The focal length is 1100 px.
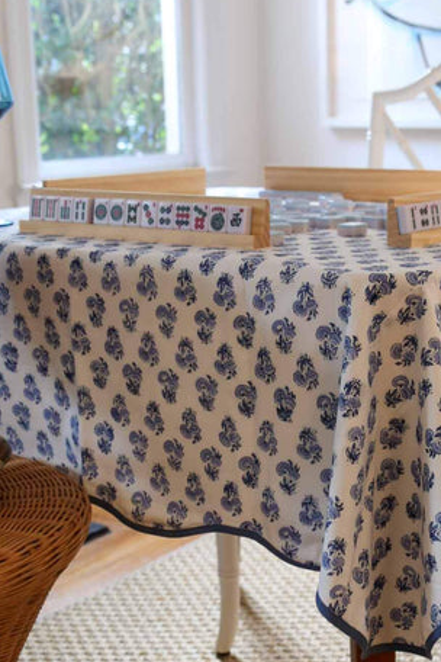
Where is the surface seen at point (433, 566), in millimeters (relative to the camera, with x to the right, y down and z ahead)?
(206, 229, 1046)

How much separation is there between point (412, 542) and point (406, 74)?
2713 mm

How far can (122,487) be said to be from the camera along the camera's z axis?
4.30 ft

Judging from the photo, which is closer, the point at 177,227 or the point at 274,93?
the point at 177,227

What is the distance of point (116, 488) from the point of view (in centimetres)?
132

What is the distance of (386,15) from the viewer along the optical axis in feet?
11.7

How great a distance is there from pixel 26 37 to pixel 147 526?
2167mm

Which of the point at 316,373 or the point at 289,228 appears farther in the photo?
the point at 289,228

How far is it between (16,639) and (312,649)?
2.97 feet

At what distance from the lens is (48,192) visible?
4.80 feet

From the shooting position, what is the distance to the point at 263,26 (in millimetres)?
3980

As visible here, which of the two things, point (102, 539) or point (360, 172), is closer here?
point (360, 172)

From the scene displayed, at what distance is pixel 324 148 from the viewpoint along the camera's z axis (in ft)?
12.7

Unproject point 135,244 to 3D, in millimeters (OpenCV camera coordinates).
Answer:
(-100, -102, 1320)

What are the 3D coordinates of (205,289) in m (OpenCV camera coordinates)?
(-0.02, -0.04, 1.19)

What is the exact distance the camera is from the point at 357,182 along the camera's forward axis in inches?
64.3

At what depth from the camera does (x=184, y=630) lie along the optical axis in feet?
6.75

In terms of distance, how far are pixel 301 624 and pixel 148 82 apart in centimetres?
221

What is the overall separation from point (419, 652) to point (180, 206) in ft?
1.86

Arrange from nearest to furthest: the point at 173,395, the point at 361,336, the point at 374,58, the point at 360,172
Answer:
the point at 361,336 → the point at 173,395 → the point at 360,172 → the point at 374,58

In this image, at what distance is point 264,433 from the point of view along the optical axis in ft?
3.85

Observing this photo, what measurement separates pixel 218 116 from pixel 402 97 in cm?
162

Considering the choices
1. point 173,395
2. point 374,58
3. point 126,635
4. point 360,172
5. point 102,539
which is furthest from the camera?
point 374,58
